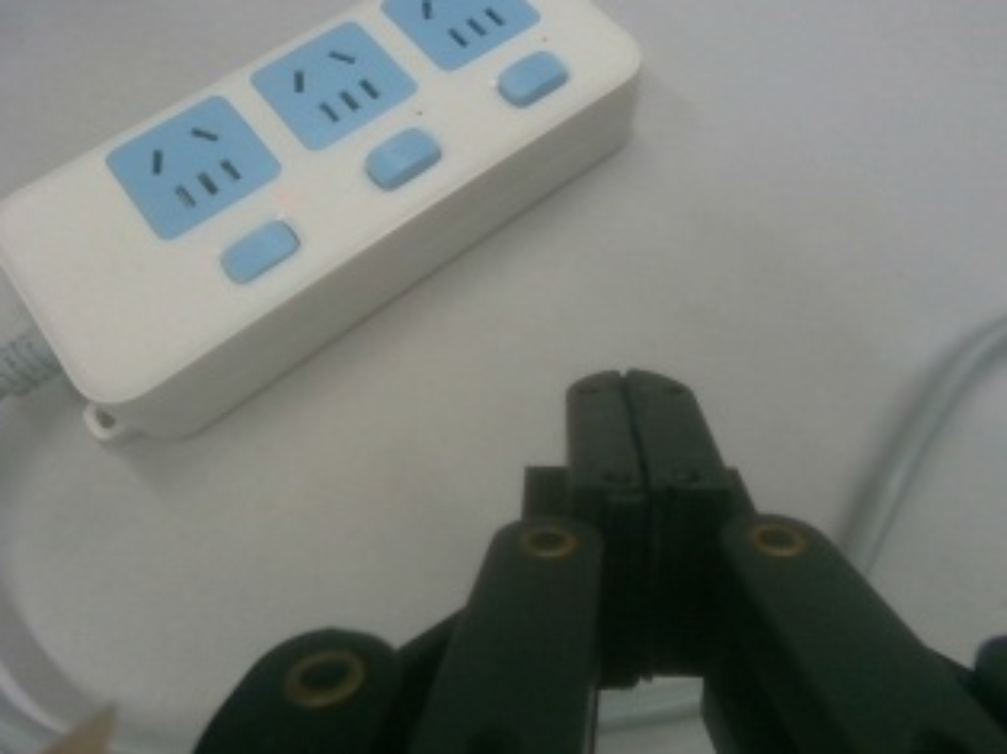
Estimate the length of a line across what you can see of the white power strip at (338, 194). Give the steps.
Actual size ≈ 7.4 cm
Endpoints: (262, 58), (395, 295)
Size in the image = √((395 - 262)² + (295 - 58)²) = 272 px
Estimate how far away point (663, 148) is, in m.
0.215
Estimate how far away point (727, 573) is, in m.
0.070
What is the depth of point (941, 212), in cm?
20.8
